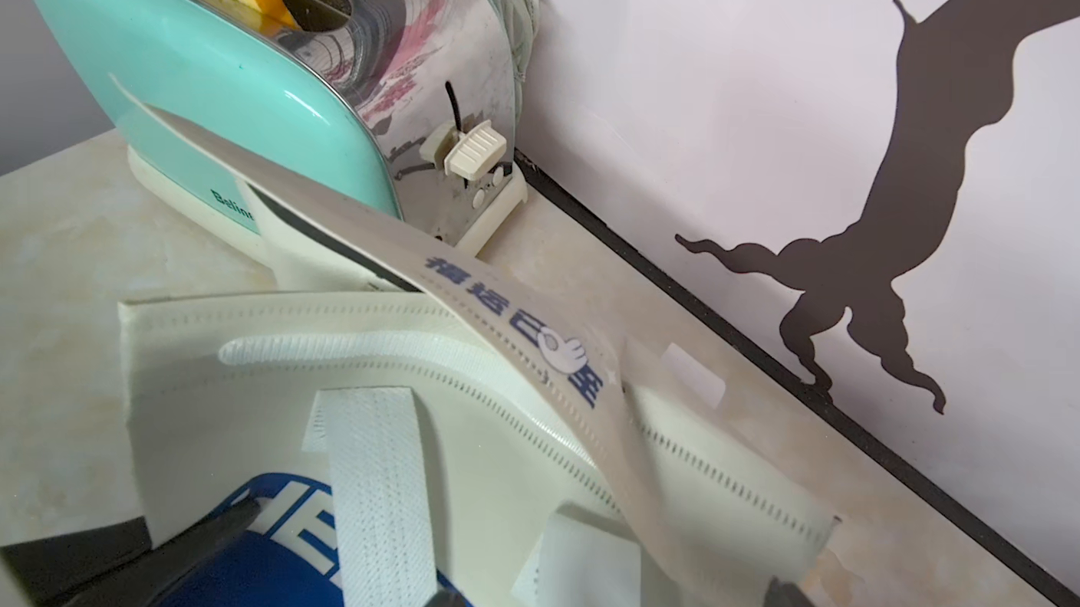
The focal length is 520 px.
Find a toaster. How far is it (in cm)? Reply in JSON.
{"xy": [373, 97], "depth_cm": 28.4}
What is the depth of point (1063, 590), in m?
0.427
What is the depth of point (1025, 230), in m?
0.306
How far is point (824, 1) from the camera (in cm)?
30.0
